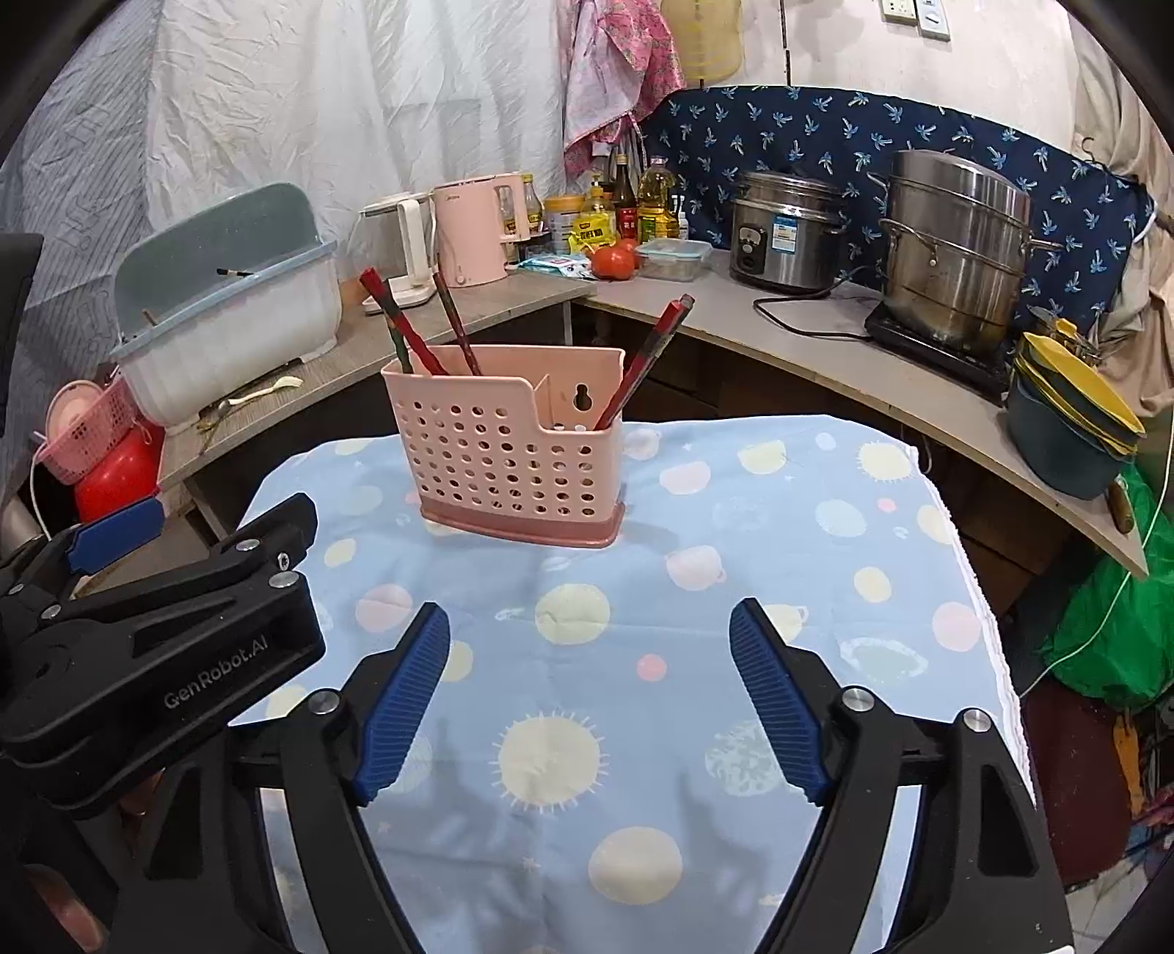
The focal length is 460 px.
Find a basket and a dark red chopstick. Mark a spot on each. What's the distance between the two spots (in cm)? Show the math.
Basket: at (499, 459), depth ≈ 33.7 cm
Dark red chopstick: at (467, 346), depth ≈ 35.3 cm
Gap across the image ≈ 10.1 cm
Depth gap = 35.3 - 33.7 = 1.6 cm
Total distance = √(gap across the image² + depth gap²) = √(10.1² + 1.6²) = 10.2 cm
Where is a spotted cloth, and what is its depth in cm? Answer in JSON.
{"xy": [588, 793], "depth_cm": 22.4}
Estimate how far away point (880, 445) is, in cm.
41.9
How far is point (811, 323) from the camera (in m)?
0.711
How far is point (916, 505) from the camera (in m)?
0.352
